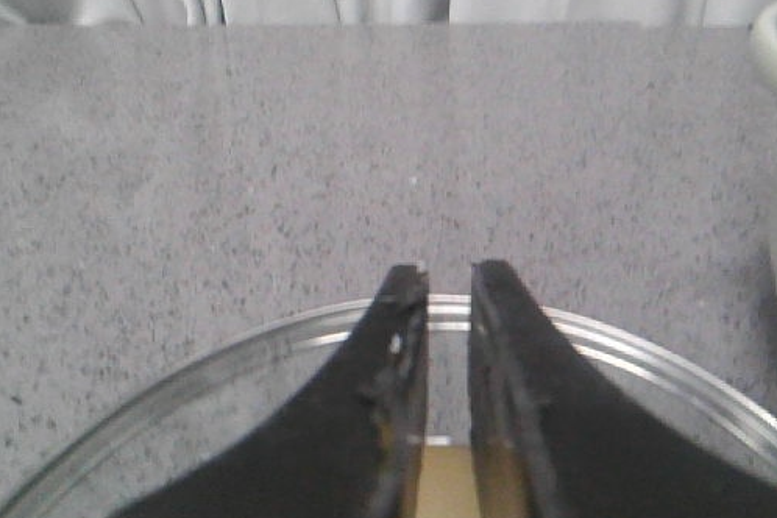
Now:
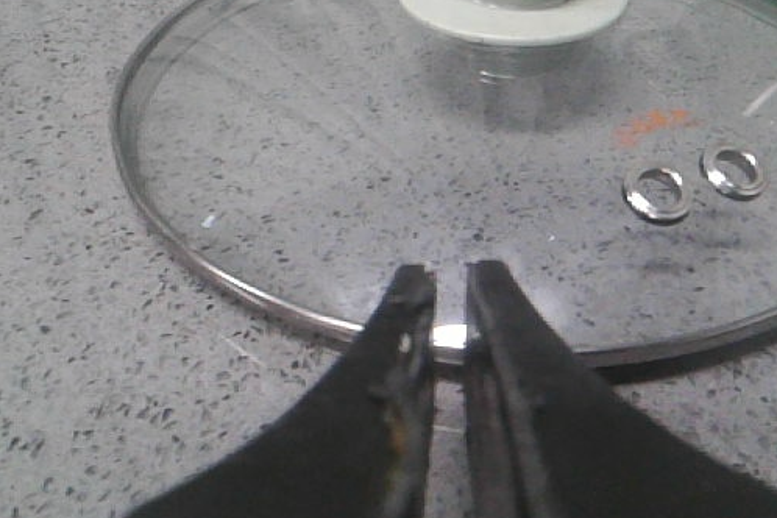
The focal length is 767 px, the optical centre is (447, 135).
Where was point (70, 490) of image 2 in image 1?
out of view
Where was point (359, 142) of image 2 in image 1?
out of view
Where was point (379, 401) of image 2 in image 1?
on the gripper
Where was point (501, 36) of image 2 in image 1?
out of view
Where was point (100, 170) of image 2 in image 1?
out of view
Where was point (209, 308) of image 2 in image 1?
out of view
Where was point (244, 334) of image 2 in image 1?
out of view
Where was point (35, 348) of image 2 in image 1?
out of view
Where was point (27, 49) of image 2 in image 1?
out of view
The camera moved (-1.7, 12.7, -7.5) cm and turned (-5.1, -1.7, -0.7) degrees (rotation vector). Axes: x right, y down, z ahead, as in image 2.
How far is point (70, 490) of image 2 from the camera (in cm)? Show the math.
In image 1: out of view, so can't triangulate
Depth by eye ~ 13.9 cm
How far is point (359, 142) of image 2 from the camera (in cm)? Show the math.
In image 1: out of view, so can't triangulate
Depth by eye ~ 22.9 cm
